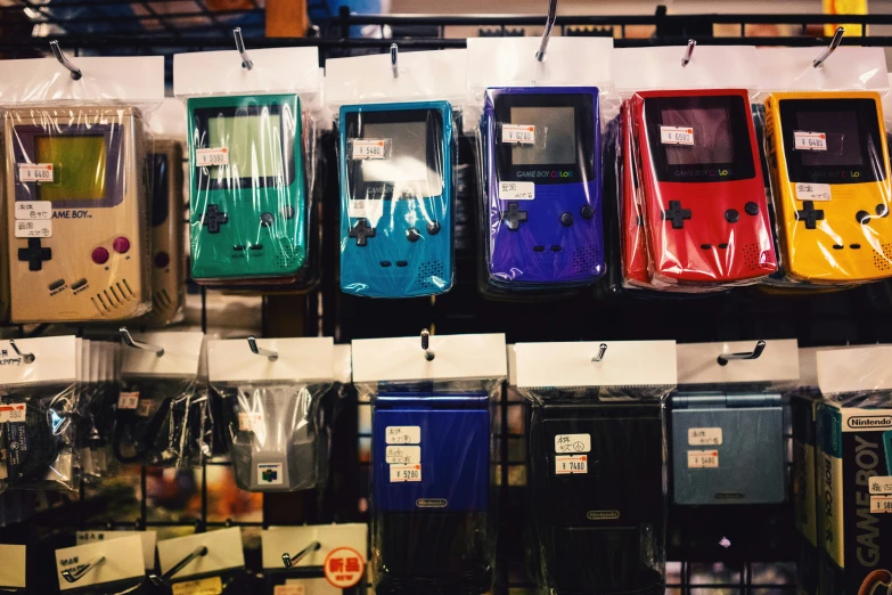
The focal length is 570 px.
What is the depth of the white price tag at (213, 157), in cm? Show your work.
Opposite edges: (195, 157), (228, 156)
Actual size ≈ 2.2 cm
Apparent size = √((228 - 195)² + (157 - 156)²) = 33 px
Distance from the camera = focal length × actual size / apparent size = 570 × 2.2 / 33 = 38.0 cm
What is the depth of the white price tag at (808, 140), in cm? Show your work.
Opposite edges: (793, 140), (826, 142)
Actual size ≈ 2.2 cm
Apparent size = √((826 - 793)² + (142 - 140)²) = 33 px
Distance from the camera = focal length × actual size / apparent size = 570 × 2.2 / 33 = 38.0 cm
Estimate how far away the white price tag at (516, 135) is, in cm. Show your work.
Opposite edges: (501, 133), (535, 134)
Actual size ≈ 2.2 cm
Apparent size = √((535 - 501)² + (134 - 133)²) = 34 px
Distance from the camera = focal length × actual size / apparent size = 570 × 2.2 / 34 = 36.9 cm
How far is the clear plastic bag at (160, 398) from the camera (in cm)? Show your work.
Opposite edges: (159, 331), (159, 465)
Actual size ≈ 9.7 cm
Apparent size = 465 - 331 = 134 px
Distance from the camera = focal length × actual size / apparent size = 570 × 9.7 / 134 = 41.3 cm
